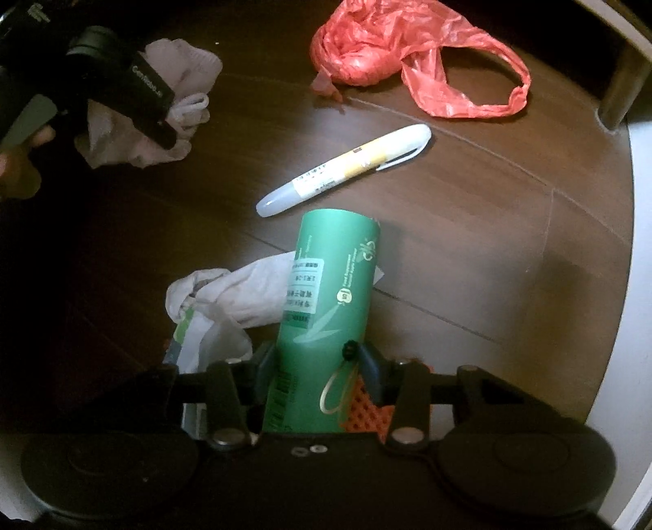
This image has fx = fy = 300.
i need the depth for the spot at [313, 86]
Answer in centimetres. About 22.3 cm
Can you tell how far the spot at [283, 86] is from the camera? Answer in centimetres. About 23.5 cm
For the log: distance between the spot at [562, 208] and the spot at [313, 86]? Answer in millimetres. About 238 mm
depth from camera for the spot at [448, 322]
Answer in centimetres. About 20.4 cm
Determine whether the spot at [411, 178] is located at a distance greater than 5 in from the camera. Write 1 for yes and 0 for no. 1
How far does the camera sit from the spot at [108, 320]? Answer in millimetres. About 243 mm
